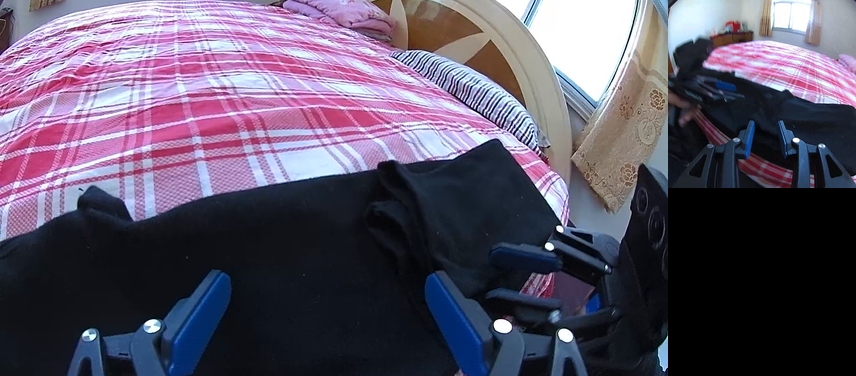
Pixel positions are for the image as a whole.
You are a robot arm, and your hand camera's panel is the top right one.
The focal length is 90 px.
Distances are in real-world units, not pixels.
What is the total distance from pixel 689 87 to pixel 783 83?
0.247 meters

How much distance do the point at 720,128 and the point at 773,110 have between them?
0.108 m

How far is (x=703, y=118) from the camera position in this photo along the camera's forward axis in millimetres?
163

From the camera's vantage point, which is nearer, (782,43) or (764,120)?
(764,120)

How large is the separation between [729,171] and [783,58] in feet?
1.874

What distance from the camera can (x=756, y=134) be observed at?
0.413ft

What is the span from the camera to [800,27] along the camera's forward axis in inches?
65.18

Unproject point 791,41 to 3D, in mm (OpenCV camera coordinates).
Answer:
(767, -1391, 1946)

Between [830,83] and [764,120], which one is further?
[830,83]

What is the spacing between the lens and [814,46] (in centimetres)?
168.9

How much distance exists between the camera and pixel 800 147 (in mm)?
57

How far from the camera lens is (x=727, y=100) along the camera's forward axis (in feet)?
0.424

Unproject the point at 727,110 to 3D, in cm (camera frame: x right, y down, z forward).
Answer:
(-7.2, 3.3, 17.5)

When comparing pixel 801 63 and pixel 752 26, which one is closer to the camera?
pixel 801 63

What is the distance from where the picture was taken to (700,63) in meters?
0.116

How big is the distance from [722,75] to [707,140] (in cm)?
21.9

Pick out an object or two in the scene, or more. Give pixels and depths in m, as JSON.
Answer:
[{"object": "wooden dresser", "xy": [734, 37], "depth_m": 1.859}]

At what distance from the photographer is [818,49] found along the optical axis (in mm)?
1649
